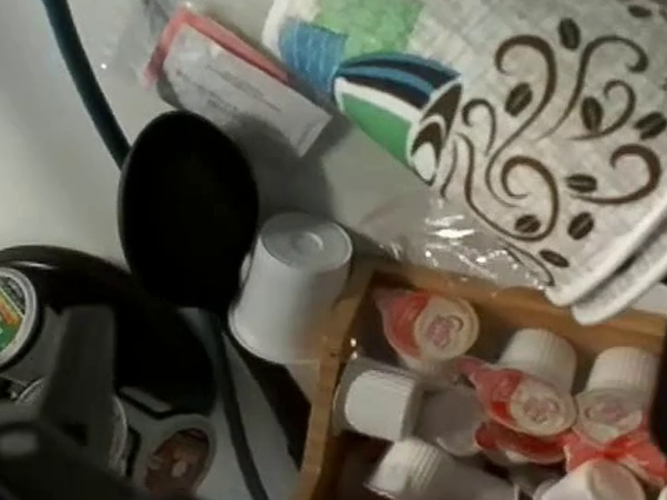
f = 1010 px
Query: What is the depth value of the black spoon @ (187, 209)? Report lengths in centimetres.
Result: 39.3 centimetres
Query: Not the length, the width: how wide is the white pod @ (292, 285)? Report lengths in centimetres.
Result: 3.7 centimetres
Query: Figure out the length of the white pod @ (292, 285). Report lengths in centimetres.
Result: 6.0 centimetres
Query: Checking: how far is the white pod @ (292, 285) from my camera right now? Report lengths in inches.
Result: 15.3 inches
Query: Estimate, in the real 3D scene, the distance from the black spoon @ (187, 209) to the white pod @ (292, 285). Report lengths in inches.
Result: 2.0 inches
